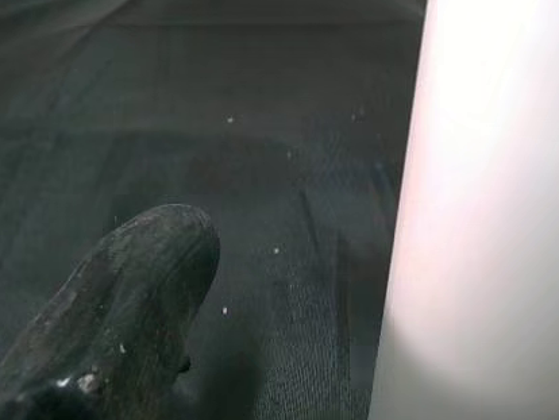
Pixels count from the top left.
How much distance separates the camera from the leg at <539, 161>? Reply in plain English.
The leg at <539, 161> sits 5.3 centimetres from the camera.
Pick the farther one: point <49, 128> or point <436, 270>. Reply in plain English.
Between point <49, 128> and point <436, 270>, the one lying at greater depth is point <49, 128>.
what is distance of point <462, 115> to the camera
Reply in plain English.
The distance between the lens and point <462, 115> is 5.7 centimetres.
